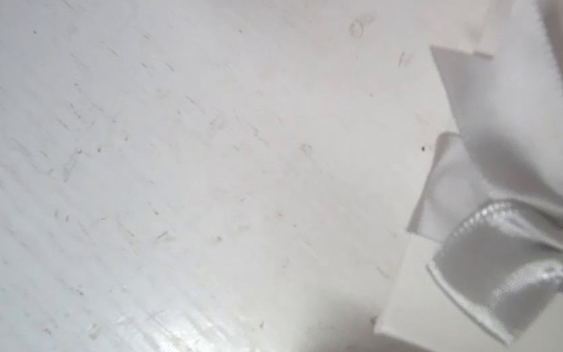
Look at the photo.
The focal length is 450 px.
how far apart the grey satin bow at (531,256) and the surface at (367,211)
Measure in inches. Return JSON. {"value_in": 1.8}
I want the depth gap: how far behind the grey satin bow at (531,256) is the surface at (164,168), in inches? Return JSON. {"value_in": 2.5}
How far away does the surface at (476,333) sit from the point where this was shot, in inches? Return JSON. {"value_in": 2.9}
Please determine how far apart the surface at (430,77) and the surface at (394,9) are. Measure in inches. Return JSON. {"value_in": 0.8}
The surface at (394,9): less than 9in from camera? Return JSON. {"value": true}
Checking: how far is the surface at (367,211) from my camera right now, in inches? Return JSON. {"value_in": 4.4}
